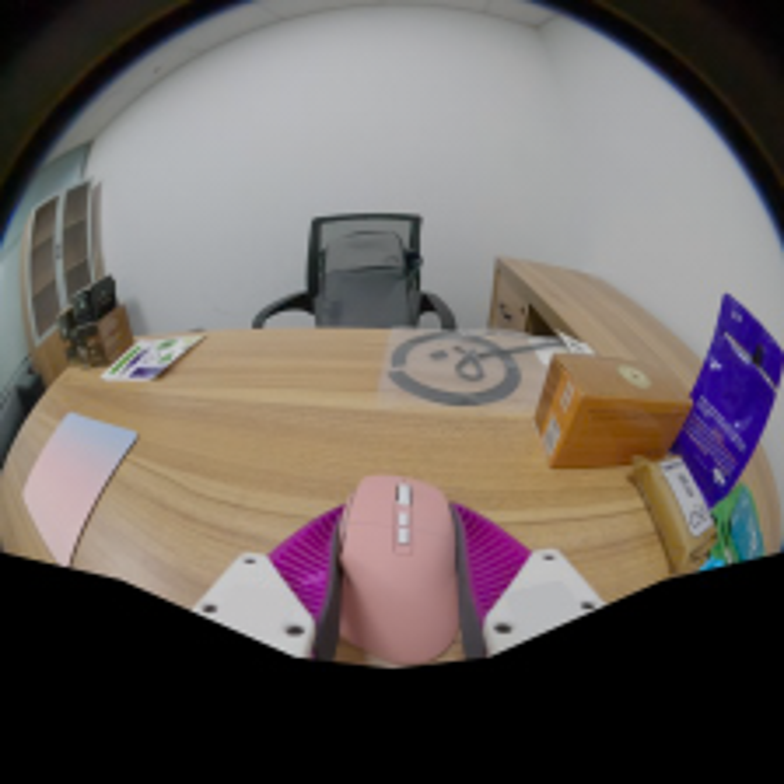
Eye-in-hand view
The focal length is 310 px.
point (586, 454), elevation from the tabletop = 1.8cm
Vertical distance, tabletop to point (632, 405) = 7.0cm
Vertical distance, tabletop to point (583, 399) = 7.3cm
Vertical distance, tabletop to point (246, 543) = 0.0cm
